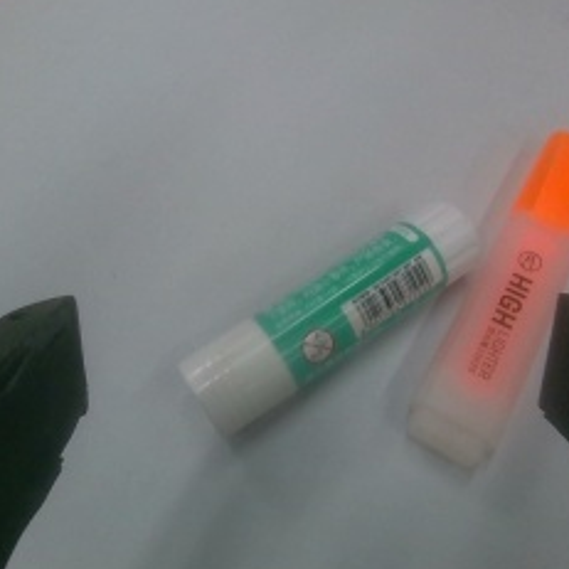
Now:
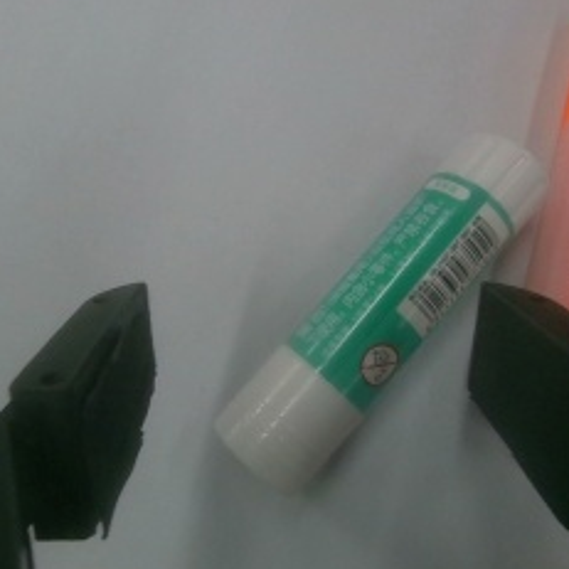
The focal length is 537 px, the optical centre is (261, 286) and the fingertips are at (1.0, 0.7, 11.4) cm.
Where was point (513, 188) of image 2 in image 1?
[452, 243]
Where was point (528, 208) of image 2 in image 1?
[461, 263]
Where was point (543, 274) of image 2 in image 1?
[463, 316]
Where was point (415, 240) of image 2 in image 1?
[368, 261]
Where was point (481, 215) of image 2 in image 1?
[422, 256]
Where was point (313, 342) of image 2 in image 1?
[271, 317]
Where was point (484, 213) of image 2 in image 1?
[425, 254]
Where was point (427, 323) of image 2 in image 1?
[363, 327]
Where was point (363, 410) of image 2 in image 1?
[298, 382]
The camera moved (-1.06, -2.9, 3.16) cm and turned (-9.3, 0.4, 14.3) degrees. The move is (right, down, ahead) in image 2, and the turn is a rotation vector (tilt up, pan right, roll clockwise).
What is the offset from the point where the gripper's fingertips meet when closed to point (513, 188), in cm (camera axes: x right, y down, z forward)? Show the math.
In image 1: (452, 243)
Lens distortion: small
Corrected for the turn = (452, 243) rotated by (9.3, -0.4, -14.3) degrees = (426, 107)
Shift in x = 426 - 513 = -87 px
Pixels from centre = 426 - 261 = 165 px
Depth = (focal length * move right - pixels from centre * move ahead) / shift = (537 * (-1.06) - 165 * 3.16) / (-87) = (-569.22 - 521.4) / (-87) = -1090.62 / (-87) = 12.5 cm
Right of the camera = (x - centre x) * depth / focal length = (513 - 261) * 12.5 / 537 = 5.9 cm
Down from the camera = (y - centre y) * depth / focal length = (188 - 286) * 12.5 / 537 = -2.3 cm
Offset = (right, down, depth) - fingertips = (5.9, -2.3, 12.5) - (1.0, 0.7, 11.4) = (4.9, -3.0, 1.1) cm
Is that point where the fingertips would close? no
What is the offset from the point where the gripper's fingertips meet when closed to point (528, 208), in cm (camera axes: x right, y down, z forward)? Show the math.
In image 1: (461, 263)
Lens distortion: small
Corrected for the turn = (461, 263) rotated by (9.3, -0.4, -14.3) degrees = (439, 125)
Shift in x = 439 - 528 = -89 px
Pixels from centre = 439 - 261 = 178 px
Depth = (focal length * move right - pixels from centre * move ahead) / shift = (537 * (-1.06) - 178 * 3.16) / (-89) = (-569.22 - 562.48) / (-89) = -1131.7 / (-89) = 12.7 cm
Right of the camera = (x - centre x) * depth / focal length = (528 - 261) * 12.7 / 537 = 6.3 cm
Down from the camera = (y - centre y) * depth / focal length = (208 - 286) * 12.7 / 537 = -1.8 cm
Offset = (right, down, depth) - fingertips = (6.3, -1.8, 12.7) - (1.0, 0.7, 11.4) = (5.3, -2.5, 1.3) cm
Is that point where the fingertips would close? no
